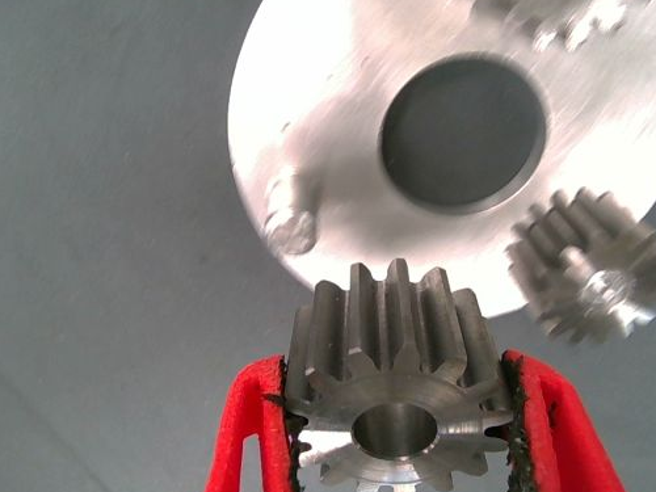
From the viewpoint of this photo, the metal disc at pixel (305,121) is 148 mm away.
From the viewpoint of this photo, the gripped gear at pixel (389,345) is 84 mm away.
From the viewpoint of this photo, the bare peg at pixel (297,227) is 140 mm away.
